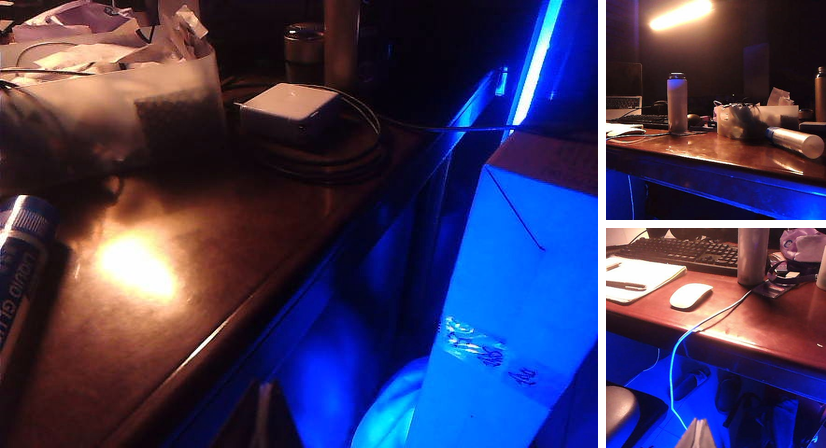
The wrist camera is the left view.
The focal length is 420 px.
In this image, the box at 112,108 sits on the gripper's left.
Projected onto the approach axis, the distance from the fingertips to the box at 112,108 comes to 28.3 cm.
